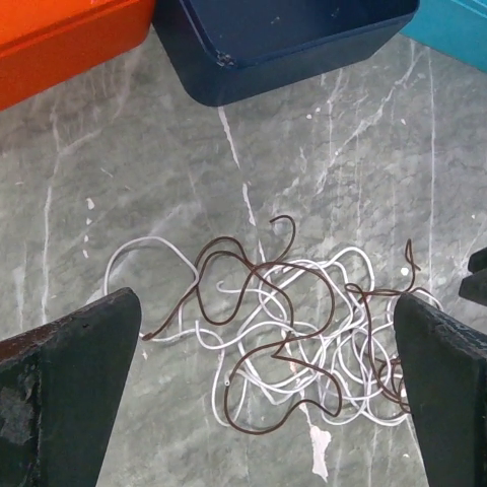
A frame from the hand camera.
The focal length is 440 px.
### how far r the fingers from the navy tray at (247, 46)
Give it in inches.
9.5

